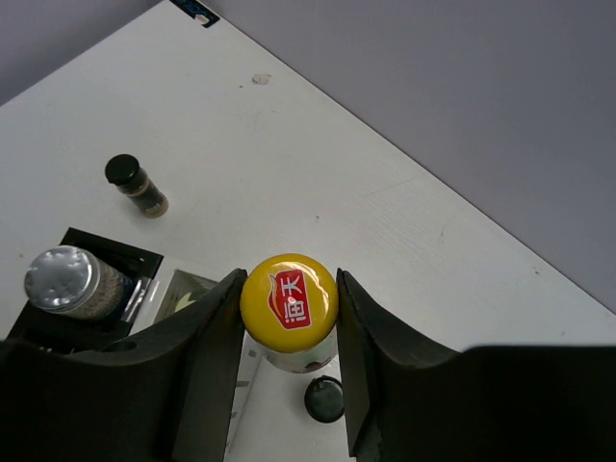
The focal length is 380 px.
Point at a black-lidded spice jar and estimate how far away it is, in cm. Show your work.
Pixel: (125, 172)
Opposite edges: (127, 195), (147, 176)
Span in pixels = sqrt((147 - 127)**2 + (195 - 176)**2) = 28 px
Physical span ~ 3.4 cm
Depth = focal length * physical span / span in pixels = 380 * 3.4 / 28 = 46.1 cm
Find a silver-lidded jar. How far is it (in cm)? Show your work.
Pixel: (69, 283)
Opposite edges: (67, 316), (88, 252)
Span in pixels = sqrt((88 - 67)**2 + (316 - 252)**2) = 67 px
Physical span ~ 5.8 cm
Depth = focal length * physical span / span in pixels = 380 * 5.8 / 67 = 32.9 cm
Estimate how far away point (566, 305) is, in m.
0.487
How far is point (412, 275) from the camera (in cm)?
50.1
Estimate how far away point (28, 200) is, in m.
0.542
